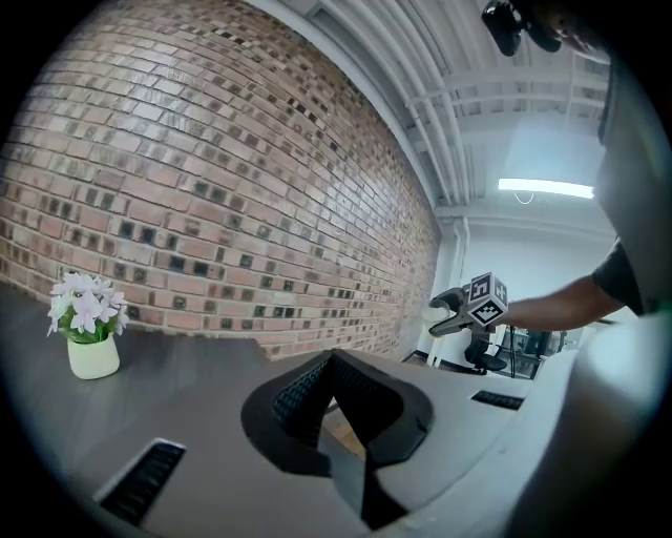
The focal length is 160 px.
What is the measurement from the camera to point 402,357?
207.2 centimetres

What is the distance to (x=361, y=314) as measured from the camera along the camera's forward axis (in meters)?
1.089

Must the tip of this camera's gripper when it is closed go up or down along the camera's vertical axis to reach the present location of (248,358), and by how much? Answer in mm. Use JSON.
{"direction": "down", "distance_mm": 235}

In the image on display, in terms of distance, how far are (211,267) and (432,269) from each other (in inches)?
110.92

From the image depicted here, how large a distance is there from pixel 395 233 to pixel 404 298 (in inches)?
31.14

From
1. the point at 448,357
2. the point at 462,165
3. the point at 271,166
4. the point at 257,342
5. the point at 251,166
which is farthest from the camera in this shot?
the point at 448,357

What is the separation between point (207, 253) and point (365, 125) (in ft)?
3.873

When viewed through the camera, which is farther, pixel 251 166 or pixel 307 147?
pixel 307 147

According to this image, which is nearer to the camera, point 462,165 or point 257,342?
point 257,342

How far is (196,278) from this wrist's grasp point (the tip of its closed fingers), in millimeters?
544

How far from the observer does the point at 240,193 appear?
468mm

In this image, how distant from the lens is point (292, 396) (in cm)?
6.1

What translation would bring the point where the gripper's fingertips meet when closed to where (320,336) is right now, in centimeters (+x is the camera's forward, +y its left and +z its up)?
(72.7, 9.1, -32.6)

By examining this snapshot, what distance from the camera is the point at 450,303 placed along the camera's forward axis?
0.374 metres

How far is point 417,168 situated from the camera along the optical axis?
149.1cm

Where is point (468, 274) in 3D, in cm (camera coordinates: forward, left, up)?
(214.0, -216.7, -10.1)

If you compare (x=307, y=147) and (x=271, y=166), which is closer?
(x=271, y=166)

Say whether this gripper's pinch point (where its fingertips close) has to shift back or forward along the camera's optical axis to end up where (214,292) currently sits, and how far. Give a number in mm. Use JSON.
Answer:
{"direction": "forward", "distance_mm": 347}

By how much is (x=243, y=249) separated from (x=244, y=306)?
21.0 centimetres

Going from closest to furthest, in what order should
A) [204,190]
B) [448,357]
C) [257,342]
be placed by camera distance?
[204,190]
[257,342]
[448,357]

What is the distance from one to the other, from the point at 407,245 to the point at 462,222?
137.3cm

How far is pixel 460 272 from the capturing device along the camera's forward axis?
2.158 meters

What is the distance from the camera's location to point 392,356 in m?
1.739

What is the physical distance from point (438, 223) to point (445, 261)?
0.715 meters

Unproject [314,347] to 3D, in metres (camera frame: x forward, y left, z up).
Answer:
(0.816, 0.117, -0.434)

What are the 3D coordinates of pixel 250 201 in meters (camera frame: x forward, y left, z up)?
(0.496, 0.301, 0.238)

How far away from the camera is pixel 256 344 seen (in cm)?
53.5
